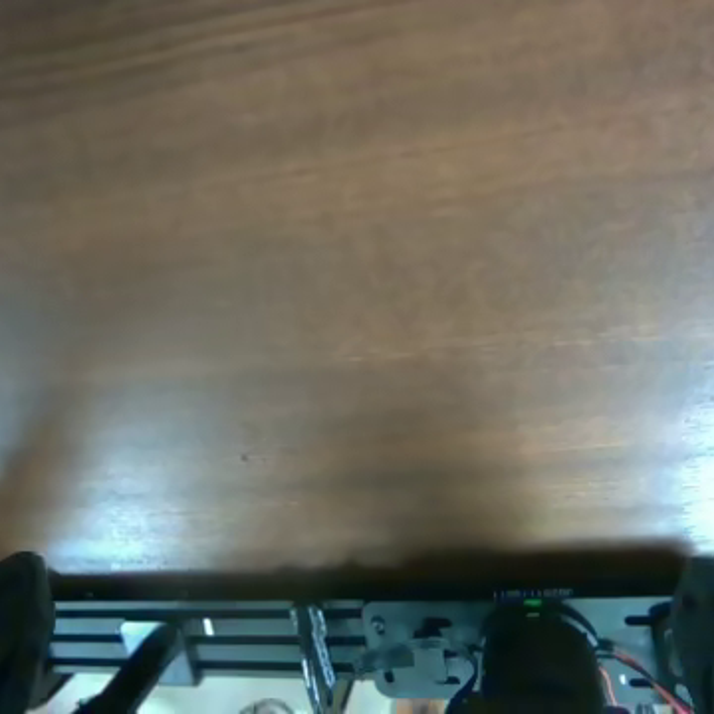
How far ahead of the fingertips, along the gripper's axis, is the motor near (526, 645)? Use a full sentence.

The approach depth from the fingertips to the motor near (526, 645) is about 0.172 meters.

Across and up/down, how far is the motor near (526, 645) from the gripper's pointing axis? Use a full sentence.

The in-plane displacement from the gripper axis to the motor near (526, 645) amounts to 0.087 meters to the right and 0.208 meters down.

